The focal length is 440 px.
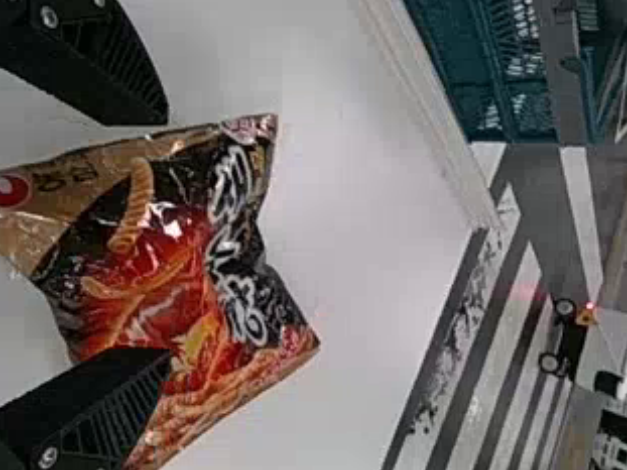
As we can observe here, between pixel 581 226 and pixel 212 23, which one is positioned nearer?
pixel 212 23

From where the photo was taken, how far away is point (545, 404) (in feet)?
14.672

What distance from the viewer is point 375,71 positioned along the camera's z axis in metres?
0.429

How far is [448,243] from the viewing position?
59.8 cm

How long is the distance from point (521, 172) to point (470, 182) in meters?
2.632

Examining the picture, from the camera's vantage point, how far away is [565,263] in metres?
4.172

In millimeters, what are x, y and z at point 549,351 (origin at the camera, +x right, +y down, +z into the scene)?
(2340, 1162, 4241)

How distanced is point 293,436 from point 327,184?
24.5 cm

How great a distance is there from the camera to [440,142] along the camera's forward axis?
1.695ft

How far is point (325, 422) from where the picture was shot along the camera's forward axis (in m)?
0.458

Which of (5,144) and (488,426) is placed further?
(488,426)

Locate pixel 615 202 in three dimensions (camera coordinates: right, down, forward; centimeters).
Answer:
(409.6, -43.8, 574.3)

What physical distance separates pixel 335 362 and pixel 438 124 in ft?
0.939

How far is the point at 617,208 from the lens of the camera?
591.2cm

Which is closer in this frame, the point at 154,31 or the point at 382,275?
the point at 154,31

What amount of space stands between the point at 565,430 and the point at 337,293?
21.272ft

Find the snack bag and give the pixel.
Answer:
[208,216]

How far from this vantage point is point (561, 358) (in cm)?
396.3
